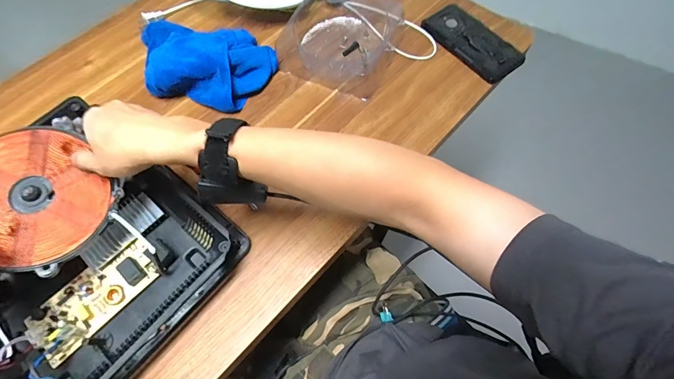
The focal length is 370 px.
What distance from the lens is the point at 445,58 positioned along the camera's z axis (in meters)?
0.614

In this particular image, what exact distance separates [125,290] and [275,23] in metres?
0.495

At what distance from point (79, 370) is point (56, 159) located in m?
0.232

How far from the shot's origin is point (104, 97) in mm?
577

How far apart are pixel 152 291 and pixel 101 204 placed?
0.378 feet

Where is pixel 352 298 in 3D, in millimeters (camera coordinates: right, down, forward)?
(26, 175, 588)

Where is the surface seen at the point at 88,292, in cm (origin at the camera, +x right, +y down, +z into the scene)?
(-28.6, 11.9, 42.2)

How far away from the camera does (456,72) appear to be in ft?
1.962

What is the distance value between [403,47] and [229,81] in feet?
0.996

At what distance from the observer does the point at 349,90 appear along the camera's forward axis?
57.6 centimetres

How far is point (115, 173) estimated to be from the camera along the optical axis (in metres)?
0.352

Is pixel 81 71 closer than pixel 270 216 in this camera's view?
No

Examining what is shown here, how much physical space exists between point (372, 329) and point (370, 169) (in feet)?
1.050

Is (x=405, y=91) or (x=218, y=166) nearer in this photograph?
(x=218, y=166)

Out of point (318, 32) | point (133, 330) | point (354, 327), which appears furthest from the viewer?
point (318, 32)

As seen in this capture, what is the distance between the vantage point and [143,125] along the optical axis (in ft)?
1.121

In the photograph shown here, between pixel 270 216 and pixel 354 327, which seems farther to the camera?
pixel 354 327

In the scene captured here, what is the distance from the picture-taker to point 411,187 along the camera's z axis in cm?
29.9

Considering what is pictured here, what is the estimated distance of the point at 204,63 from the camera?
53.1 cm

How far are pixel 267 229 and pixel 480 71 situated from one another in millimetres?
420

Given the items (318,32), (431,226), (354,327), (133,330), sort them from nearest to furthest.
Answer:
(431,226) < (133,330) < (354,327) < (318,32)

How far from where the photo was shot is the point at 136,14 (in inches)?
26.03

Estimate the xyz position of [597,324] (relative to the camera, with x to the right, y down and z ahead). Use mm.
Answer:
(154, 80, 217)
